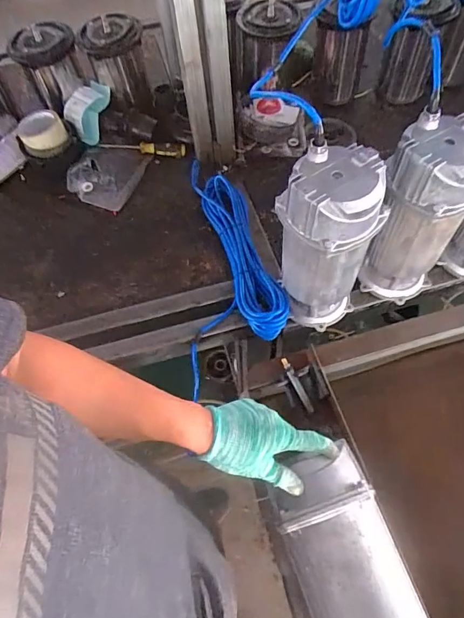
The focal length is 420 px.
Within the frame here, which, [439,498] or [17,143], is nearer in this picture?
[439,498]

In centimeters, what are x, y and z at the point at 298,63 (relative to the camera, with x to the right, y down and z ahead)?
(17.5, -65.1, 111.5)

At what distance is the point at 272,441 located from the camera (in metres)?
0.50

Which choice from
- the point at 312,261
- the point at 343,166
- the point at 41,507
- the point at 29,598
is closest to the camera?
the point at 29,598

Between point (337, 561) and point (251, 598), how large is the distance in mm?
988

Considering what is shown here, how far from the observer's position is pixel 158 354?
2.478 feet

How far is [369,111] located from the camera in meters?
1.06

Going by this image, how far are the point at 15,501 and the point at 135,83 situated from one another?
0.99m

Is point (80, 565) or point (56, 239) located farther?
point (56, 239)

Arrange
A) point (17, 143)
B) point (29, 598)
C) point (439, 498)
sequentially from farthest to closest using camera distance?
point (17, 143) > point (439, 498) > point (29, 598)

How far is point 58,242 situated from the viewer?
0.94m

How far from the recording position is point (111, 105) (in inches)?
39.28

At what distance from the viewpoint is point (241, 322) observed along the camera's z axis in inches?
29.76

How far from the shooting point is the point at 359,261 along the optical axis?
61.3 cm

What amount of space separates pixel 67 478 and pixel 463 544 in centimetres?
75.8

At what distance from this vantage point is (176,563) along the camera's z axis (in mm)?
357

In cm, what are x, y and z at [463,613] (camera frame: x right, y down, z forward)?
(40.1, 52.8, 72.9)

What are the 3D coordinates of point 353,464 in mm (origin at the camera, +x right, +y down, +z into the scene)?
(156, 200, 541)

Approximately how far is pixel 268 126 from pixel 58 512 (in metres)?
0.92

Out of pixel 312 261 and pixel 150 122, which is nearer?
pixel 312 261

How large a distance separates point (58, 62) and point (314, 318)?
789mm

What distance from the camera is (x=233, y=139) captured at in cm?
93.6

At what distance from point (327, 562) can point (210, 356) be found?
1204 mm
